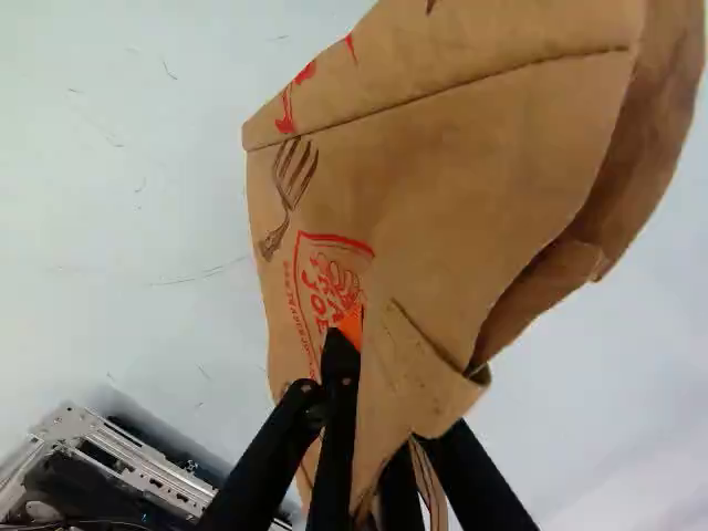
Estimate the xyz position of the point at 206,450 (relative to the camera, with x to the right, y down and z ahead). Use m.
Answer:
(-0.299, 0.330, 0.497)

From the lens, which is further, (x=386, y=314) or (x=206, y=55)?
(x=206, y=55)

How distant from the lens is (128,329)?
16.02 inches

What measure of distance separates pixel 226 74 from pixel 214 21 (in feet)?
0.17

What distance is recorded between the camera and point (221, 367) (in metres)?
0.44

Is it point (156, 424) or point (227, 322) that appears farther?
point (156, 424)

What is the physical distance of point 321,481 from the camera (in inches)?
3.43

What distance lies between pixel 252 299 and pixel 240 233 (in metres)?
0.10

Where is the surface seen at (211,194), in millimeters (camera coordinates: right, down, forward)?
(-198, -109, 343)

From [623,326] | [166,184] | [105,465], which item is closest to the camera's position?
[166,184]

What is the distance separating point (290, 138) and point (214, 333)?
39.0cm

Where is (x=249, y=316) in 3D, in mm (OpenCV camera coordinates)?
(-177, 61, 408)

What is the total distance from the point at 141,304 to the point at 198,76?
323 millimetres

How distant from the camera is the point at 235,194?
1.127 feet

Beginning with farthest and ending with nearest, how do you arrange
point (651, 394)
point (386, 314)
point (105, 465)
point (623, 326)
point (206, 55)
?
point (651, 394), point (623, 326), point (105, 465), point (206, 55), point (386, 314)

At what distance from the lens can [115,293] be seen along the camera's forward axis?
386 millimetres

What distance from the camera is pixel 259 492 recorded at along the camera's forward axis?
87 millimetres

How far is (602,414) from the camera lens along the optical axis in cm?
50.4

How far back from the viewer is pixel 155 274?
0.38 meters

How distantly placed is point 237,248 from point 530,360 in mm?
506

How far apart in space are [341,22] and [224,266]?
1.082 ft

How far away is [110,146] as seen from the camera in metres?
0.32

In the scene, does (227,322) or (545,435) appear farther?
(545,435)
